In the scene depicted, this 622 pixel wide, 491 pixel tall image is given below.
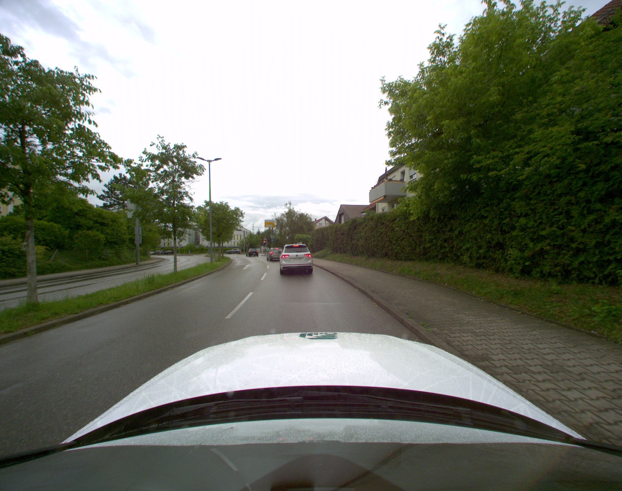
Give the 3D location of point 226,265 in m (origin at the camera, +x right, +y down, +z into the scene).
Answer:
(-7.76, 1.89, 20.22)

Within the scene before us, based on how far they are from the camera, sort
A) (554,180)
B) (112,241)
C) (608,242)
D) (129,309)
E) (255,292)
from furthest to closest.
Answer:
1. (112,241)
2. (255,292)
3. (129,309)
4. (554,180)
5. (608,242)

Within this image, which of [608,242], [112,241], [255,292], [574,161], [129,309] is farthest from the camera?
[112,241]

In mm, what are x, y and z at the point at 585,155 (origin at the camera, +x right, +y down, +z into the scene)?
(5138, -1659, 4419)

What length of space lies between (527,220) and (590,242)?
1.14 m

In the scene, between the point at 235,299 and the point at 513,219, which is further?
the point at 235,299

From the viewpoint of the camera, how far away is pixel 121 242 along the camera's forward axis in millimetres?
25142

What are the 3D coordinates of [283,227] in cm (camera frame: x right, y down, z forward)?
(-606, -305, 4363)

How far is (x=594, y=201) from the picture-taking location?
418cm

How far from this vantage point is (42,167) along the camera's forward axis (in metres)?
4.36

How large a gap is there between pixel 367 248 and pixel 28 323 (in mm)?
13806

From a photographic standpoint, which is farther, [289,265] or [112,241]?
[112,241]

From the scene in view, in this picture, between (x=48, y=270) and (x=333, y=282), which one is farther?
(x=48, y=270)

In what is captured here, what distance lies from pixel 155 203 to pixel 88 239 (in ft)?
46.3

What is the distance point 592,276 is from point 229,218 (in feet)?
72.6

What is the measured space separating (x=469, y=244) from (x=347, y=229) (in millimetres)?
11604

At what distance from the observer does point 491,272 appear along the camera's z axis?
6.47 metres

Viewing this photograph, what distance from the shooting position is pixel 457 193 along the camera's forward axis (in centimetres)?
728

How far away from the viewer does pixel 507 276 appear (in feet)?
19.4

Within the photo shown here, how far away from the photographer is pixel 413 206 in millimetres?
8668

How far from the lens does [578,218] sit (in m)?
4.23

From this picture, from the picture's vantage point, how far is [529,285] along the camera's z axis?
5129 mm

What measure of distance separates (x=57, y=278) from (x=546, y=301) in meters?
22.3
